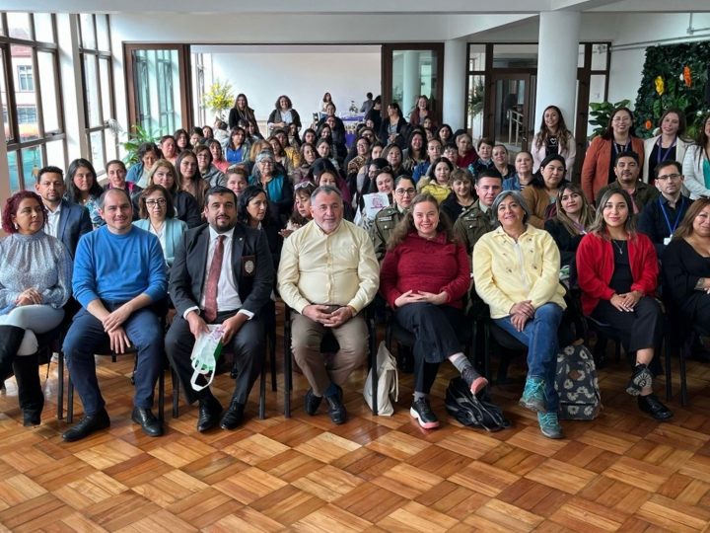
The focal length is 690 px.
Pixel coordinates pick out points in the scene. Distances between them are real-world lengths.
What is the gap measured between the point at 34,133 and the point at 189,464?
7116 mm

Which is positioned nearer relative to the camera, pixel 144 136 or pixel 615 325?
pixel 615 325

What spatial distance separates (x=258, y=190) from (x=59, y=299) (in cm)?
133

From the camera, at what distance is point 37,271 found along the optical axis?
11.9 feet

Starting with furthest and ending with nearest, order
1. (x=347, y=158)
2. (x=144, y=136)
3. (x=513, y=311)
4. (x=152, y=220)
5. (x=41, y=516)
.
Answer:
1. (x=144, y=136)
2. (x=347, y=158)
3. (x=152, y=220)
4. (x=513, y=311)
5. (x=41, y=516)

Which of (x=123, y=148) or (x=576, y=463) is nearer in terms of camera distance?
(x=576, y=463)

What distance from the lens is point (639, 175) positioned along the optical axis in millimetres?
5340

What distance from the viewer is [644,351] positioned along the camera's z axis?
3.56 m

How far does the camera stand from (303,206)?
4746 mm

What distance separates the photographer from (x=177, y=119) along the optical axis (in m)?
13.3

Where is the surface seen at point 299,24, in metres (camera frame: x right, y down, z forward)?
(-1.02, -4.45, 12.66)

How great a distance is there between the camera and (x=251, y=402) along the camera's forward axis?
3809 millimetres

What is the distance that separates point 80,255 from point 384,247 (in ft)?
6.01

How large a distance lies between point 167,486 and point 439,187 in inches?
130

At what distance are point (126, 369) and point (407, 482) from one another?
2.15m

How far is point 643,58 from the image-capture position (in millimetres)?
12469

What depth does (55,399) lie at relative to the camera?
3840 millimetres

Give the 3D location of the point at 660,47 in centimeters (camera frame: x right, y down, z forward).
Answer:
(518, -371, 1170)

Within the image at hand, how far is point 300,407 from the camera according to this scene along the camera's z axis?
3.75 meters

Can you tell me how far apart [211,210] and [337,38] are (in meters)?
9.92

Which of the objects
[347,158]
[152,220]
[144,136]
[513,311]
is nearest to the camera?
[513,311]

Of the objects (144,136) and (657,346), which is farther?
(144,136)

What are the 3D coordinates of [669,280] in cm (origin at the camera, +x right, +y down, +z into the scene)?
(172, 8, 379)
